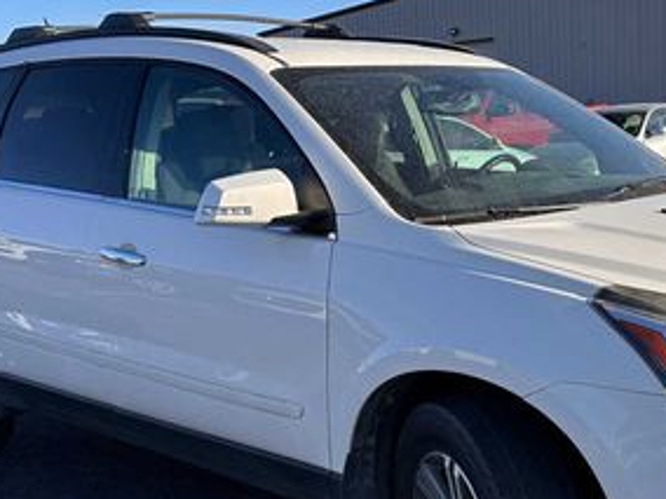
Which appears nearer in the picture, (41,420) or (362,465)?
(362,465)

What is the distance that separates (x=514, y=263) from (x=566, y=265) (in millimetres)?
135

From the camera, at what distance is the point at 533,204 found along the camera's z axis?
3.65 m

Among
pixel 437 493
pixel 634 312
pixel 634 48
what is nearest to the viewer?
pixel 634 312

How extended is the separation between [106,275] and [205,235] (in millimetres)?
595

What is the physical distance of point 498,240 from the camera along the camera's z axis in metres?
3.17

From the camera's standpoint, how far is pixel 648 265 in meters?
2.97

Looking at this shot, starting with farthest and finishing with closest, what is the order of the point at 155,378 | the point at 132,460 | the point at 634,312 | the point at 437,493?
the point at 132,460 → the point at 155,378 → the point at 437,493 → the point at 634,312

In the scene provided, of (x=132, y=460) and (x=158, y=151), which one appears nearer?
(x=158, y=151)

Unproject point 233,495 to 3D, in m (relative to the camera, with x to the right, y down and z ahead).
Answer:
(-0.43, 1.06, 4.97)

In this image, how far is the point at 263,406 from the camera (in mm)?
3709

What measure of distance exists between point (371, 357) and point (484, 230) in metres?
0.48

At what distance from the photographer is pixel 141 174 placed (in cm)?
429

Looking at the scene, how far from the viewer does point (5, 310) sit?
493cm

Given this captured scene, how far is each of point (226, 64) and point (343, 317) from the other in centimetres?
113

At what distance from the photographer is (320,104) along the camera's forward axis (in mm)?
3806

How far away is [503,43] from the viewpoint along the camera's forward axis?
148 ft

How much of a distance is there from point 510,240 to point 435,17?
147ft

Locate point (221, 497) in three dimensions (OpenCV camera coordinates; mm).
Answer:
(-478, 1068, 4962)

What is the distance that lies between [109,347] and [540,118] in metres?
1.83

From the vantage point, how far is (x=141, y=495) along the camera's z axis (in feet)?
16.7

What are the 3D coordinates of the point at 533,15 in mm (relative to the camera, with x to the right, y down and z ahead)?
(7636, -8857, 44406)

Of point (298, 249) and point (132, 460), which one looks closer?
point (298, 249)
